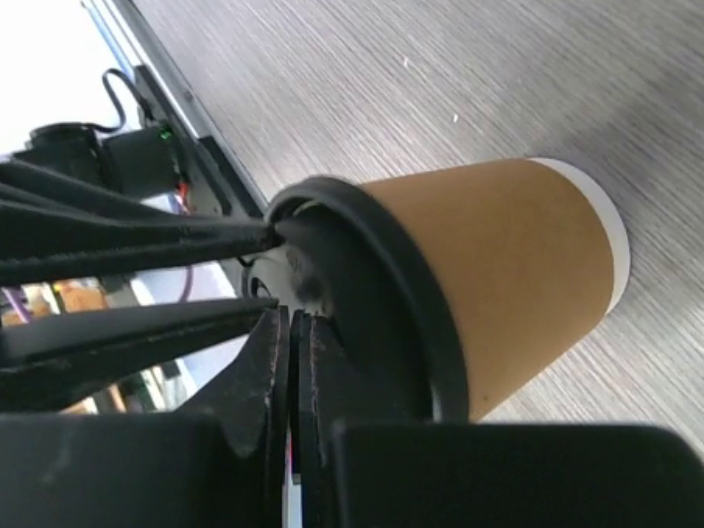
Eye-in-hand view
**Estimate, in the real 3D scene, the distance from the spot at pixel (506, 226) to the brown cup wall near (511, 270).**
0.5in

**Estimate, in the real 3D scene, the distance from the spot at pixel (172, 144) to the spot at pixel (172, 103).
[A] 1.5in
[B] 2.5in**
A

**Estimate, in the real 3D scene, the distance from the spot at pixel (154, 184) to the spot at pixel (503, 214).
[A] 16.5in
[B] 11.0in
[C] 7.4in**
A

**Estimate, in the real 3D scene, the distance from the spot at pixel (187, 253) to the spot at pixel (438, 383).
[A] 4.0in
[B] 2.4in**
B

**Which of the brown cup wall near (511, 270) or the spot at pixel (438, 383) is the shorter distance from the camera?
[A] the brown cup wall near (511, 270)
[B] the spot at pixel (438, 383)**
B

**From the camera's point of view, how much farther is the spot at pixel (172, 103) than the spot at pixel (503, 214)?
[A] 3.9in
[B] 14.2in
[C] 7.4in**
B

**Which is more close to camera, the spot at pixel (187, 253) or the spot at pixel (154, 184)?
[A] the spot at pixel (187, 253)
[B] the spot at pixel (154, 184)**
A

